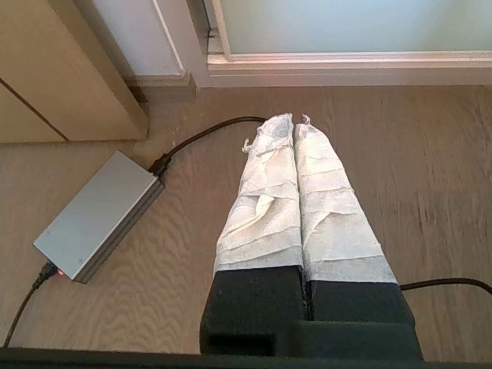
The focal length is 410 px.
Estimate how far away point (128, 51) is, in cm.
73.3
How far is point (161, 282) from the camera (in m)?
0.71
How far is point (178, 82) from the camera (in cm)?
81.3
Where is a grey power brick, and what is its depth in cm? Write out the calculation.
Location: (99, 216)
Opposite edges: (56, 267), (142, 168)
Size in the image = √((142 - 56)² + (267 - 168)²) = 131 px
Physical size ≈ 22.0 cm
Depth = focal length · physical size / size in the image = 410 · 22.0 / 131 = 68.9 cm
